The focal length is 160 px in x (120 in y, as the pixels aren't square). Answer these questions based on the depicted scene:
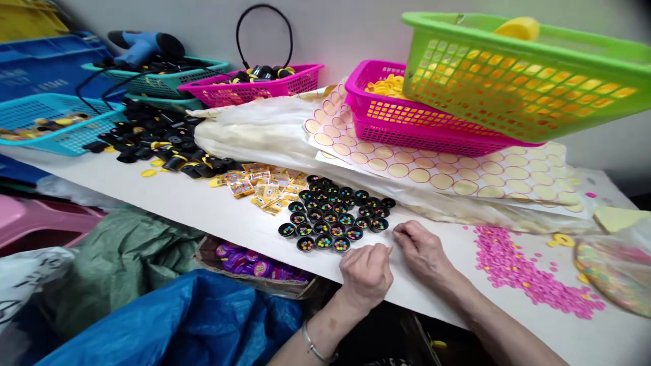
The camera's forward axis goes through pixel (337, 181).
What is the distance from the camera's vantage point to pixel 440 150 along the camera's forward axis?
33.9 cm

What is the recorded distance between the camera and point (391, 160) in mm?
342

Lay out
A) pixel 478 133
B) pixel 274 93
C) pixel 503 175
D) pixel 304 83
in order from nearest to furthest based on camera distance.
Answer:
pixel 478 133 < pixel 503 175 < pixel 274 93 < pixel 304 83

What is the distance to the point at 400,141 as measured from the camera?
1.077 ft

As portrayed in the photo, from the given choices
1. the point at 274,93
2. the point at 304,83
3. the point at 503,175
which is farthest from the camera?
the point at 304,83

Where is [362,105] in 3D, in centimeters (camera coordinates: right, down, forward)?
(4.2, -16.9, 27.1)

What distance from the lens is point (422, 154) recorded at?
0.355 metres

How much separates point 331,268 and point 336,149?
0.971 ft

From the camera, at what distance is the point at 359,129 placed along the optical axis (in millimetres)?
323

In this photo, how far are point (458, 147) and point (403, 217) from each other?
0.717 ft

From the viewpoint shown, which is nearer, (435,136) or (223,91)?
(435,136)

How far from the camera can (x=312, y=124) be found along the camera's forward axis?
0.319 metres

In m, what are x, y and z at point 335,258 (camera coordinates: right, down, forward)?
(-0.003, 0.189, 0.299)

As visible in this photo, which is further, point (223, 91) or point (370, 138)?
point (223, 91)

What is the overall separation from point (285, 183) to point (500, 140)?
44.2cm

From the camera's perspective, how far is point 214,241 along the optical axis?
1.453 ft

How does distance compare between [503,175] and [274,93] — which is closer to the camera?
[503,175]

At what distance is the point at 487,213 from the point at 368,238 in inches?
10.05

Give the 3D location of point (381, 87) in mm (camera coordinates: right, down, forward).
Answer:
(99, -282, 366)

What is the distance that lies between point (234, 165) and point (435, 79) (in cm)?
45.7

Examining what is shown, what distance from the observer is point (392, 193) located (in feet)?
1.078

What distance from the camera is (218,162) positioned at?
1.360ft

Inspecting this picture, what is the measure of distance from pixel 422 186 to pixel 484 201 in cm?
13.5
